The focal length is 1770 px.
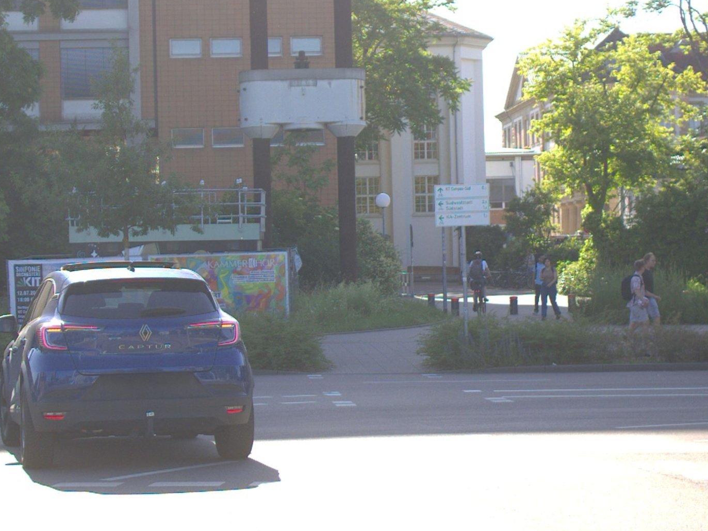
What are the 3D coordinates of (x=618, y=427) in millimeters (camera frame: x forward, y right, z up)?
(16982, 2523, -1542)

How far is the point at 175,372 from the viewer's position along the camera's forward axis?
1295 cm

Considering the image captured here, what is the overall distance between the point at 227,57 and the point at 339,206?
532 inches

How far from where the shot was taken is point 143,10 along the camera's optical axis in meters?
71.2

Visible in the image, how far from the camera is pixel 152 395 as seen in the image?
12964 millimetres

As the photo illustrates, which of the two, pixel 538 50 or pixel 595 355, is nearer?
pixel 595 355

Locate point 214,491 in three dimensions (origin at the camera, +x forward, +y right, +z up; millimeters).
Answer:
(11824, -933, -1508)

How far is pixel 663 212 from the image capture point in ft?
208

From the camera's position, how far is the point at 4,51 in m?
46.5

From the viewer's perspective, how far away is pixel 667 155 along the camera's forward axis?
2649 inches

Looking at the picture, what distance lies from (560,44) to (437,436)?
56248 mm

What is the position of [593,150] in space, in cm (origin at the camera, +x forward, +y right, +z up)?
(7010, 945, 450)

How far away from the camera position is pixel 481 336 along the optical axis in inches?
1259

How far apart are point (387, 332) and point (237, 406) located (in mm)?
27878

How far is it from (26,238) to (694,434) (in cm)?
3731

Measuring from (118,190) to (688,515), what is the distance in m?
23.9

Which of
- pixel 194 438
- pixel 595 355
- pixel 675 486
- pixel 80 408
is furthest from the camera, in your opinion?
pixel 595 355

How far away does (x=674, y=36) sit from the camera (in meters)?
65.3

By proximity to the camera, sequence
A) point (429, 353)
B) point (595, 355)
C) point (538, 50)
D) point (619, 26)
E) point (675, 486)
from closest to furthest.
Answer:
1. point (675, 486)
2. point (595, 355)
3. point (429, 353)
4. point (619, 26)
5. point (538, 50)

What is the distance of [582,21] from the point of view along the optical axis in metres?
71.9

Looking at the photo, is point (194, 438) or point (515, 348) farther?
point (515, 348)

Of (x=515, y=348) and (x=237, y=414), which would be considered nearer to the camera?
(x=237, y=414)

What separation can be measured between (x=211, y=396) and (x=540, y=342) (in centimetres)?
1968
